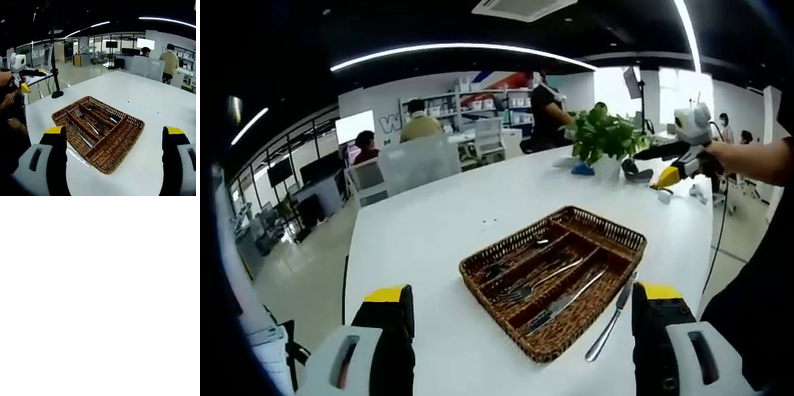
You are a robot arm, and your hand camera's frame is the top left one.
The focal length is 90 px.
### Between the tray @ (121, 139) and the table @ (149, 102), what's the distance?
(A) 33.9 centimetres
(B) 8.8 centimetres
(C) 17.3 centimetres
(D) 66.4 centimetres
A

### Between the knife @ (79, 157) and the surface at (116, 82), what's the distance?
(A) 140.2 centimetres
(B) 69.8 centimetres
B

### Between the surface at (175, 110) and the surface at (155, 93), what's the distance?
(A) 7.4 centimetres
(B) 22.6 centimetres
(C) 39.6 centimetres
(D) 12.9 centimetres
B

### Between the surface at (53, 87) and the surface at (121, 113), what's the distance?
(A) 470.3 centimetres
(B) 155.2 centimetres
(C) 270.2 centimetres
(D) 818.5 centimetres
C

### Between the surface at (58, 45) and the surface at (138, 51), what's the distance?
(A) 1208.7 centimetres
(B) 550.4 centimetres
B

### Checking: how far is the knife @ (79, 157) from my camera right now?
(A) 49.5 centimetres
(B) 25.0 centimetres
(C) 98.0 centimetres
B

